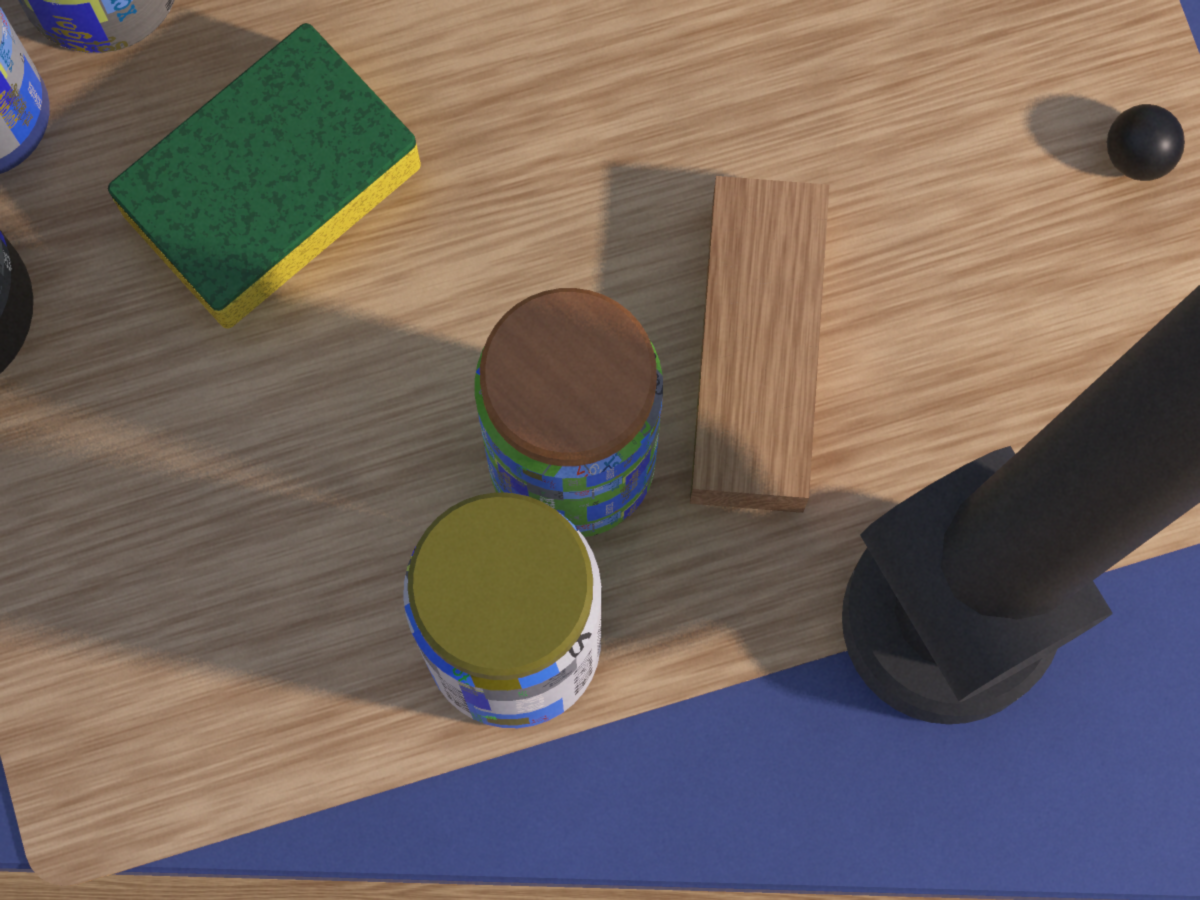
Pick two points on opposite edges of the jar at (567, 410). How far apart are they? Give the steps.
Real size: about 6.3 cm
Edge pixels: (476, 401), (659, 420)
Size in pixels = sqrt((659 - 476)^2 + (420 - 401)^2) = 184 px
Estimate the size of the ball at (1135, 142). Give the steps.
Real size: about 3.0 cm
Edge pixels: (1107, 142), (1184, 142)
Size in pixels = 1184 - 1107 = 77 px
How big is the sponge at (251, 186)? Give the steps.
Real size: about 10.5 cm
Edge pixels: (163, 261), (369, 87)
Size in pixels = sqrt((369 - 163)^2 + (261 - 87)^2) = 270 px
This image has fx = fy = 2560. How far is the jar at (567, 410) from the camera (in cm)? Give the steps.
Distance = focal length * real size / size in pixels = 2560 * 6.3 / 184 = 87.7 cm
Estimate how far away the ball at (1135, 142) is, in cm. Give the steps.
Distance = focal length * real size / size in pixels = 2560 * 3.0 / 77 = 99.7 cm
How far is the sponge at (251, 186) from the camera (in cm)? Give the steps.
Distance = focal length * real size / size in pixels = 2560 * 10.5 / 270 = 99.6 cm
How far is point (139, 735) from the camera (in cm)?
97.9
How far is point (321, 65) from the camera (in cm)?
100.4
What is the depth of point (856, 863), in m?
0.97
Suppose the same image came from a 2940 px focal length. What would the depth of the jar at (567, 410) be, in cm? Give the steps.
Distance = focal length * real size / size in pixels = 2940 * 6.3 / 184 = 100.7 cm
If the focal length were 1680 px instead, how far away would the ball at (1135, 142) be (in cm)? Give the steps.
Distance = focal length * real size / size in pixels = 1680 * 3.0 / 77 = 65.5 cm
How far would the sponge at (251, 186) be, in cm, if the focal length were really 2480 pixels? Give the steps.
Distance = focal length * real size / size in pixels = 2480 * 10.5 / 270 = 96.4 cm
